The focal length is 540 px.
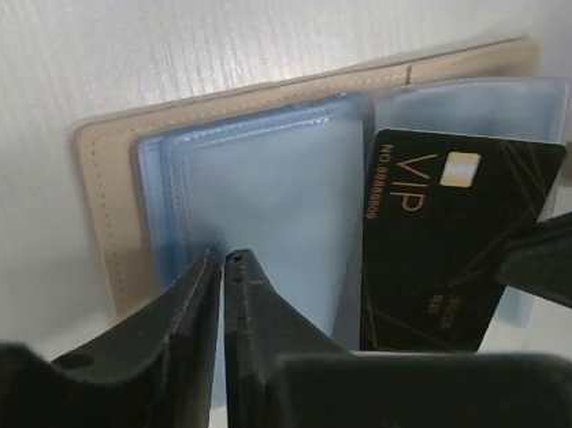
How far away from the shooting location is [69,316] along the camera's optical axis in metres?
0.15

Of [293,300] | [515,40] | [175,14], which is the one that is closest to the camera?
[293,300]

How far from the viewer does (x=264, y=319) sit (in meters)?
0.09

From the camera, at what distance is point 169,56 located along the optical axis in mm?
134

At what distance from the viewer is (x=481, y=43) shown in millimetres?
183

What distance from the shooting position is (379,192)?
0.533 ft

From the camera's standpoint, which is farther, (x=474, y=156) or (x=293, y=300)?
(x=474, y=156)

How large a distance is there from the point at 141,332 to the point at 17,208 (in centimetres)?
6.1

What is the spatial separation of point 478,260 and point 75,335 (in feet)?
0.42

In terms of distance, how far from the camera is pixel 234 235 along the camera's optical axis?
0.15m

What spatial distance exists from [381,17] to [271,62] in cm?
3.8

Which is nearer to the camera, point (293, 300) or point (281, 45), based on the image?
point (293, 300)

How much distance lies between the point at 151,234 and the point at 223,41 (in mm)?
55

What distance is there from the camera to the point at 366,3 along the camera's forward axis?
15.6cm

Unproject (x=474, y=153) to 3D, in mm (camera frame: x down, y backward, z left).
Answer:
(-17, -155, -53)

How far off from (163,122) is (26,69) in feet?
0.12

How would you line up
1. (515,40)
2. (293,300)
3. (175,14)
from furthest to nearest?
(515,40) → (175,14) → (293,300)

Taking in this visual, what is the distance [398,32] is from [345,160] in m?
0.04

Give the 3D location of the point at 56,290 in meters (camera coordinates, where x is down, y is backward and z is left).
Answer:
(0.021, -0.143, 0.063)

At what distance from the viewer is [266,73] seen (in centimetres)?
14.9

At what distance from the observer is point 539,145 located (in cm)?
15.3

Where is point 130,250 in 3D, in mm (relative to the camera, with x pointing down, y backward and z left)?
(10, -146, 43)
